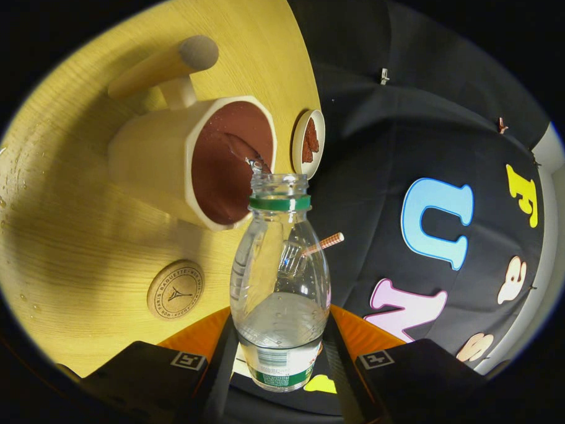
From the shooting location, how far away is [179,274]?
0.211 meters

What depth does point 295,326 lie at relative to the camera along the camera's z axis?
0.299 feet

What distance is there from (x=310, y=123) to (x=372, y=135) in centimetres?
34.9

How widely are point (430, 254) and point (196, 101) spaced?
70.6cm

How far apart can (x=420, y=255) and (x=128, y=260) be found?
2.305ft

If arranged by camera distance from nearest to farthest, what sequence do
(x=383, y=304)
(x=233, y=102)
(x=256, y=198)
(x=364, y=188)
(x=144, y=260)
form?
(x=233, y=102), (x=256, y=198), (x=144, y=260), (x=383, y=304), (x=364, y=188)

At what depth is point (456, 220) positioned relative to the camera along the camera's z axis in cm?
50.8

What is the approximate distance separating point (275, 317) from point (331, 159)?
69.2 centimetres

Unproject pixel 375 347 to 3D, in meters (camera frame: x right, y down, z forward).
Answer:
(0.047, 0.076, 0.071)

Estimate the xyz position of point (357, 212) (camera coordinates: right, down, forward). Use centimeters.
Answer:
(24.0, 0.1, 61.8)

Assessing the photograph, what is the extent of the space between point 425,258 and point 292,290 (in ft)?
2.065

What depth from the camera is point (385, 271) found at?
0.543 metres

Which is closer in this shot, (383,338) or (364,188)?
(383,338)

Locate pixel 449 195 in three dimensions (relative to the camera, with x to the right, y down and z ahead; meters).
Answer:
(0.587, -0.078, 0.535)

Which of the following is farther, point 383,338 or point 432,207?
point 432,207

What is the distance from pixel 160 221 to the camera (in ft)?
0.601

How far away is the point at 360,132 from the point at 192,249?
0.748 metres

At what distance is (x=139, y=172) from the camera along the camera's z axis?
72 mm

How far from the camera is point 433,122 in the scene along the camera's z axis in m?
0.610

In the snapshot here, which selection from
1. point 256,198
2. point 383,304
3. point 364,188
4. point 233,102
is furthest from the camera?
point 364,188

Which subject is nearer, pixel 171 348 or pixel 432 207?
pixel 171 348

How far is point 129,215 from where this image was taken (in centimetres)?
14.7

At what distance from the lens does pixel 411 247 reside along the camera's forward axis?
53.8 centimetres
